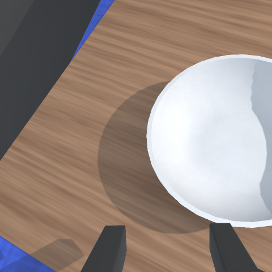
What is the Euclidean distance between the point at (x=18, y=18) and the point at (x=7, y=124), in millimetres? Around 242 mm, point to point.
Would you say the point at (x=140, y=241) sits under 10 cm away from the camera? No.
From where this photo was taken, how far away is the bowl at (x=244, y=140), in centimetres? Depth: 19.7 cm.
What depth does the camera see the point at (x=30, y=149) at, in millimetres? The camera is 238 mm from the point at (x=30, y=149).
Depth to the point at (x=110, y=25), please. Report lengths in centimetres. Close to 27.6 cm.
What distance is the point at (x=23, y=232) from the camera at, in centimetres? I'd estimate 21.0 cm.
